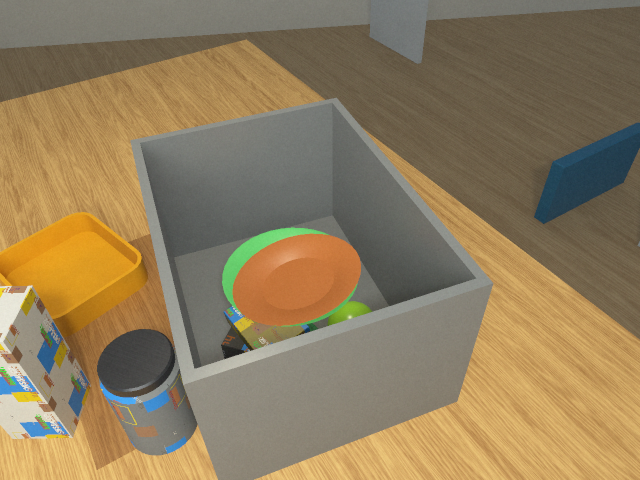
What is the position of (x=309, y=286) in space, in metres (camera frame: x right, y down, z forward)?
(-0.013, 0.059, 0.665)

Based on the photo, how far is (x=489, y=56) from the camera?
3.43 m

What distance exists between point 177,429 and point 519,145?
8.155 ft

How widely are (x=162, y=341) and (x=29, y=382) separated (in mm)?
141

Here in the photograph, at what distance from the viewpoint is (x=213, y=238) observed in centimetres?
85.5

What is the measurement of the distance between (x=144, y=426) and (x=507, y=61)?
134.47 inches

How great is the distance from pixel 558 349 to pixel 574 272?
1.47 meters

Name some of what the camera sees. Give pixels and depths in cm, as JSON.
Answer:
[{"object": "box", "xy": [36, 370], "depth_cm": 55.5}, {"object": "jar", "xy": [147, 391], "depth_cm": 52.8}]

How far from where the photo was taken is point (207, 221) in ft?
2.72

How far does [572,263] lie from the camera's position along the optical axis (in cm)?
206.0

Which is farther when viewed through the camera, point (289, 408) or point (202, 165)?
point (202, 165)

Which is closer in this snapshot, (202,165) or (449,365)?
(449,365)

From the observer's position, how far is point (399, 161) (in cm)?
103.9

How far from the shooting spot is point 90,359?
0.71 m

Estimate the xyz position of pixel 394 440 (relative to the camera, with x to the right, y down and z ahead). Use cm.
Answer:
(8.8, 23.8, 62.3)

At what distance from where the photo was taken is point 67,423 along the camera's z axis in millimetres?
619

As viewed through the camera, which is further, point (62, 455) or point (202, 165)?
point (202, 165)

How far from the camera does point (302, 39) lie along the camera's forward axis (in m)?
3.69
